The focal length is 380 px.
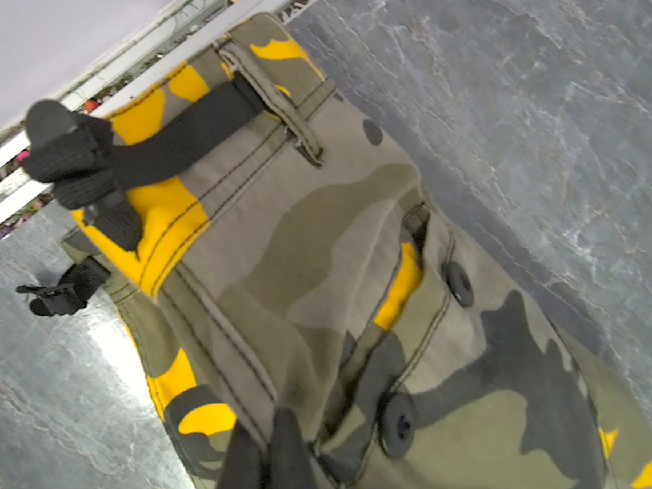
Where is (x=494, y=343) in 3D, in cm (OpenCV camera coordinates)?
(7.6, 4.3, 20.4)

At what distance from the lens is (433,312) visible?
0.583 ft

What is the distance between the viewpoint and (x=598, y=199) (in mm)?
280

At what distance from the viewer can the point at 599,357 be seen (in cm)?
28.7

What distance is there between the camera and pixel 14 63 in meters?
0.196

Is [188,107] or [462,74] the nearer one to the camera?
[188,107]

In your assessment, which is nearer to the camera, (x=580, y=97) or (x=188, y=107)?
(x=188, y=107)

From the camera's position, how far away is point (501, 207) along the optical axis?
0.266 metres

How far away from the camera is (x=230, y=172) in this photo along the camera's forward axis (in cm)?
12.5

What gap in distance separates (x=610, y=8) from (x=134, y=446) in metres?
0.392

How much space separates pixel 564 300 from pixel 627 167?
89mm

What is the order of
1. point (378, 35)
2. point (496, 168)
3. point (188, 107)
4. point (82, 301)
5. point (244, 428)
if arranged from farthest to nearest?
point (496, 168) → point (378, 35) → point (82, 301) → point (188, 107) → point (244, 428)

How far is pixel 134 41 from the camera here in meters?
0.251

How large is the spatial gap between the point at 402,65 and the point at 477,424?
18.6cm

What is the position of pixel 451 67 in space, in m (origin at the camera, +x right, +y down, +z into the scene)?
(0.075, -0.104, 0.252)

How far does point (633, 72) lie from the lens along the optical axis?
0.280 meters

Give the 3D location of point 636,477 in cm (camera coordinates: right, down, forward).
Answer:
(16.7, 11.9, 25.9)

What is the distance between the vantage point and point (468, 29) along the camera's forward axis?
0.253 metres

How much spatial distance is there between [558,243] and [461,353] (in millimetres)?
131

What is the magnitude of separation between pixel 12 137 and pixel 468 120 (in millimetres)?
309

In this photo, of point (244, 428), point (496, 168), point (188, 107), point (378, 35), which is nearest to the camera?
point (244, 428)

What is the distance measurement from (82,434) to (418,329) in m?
0.202
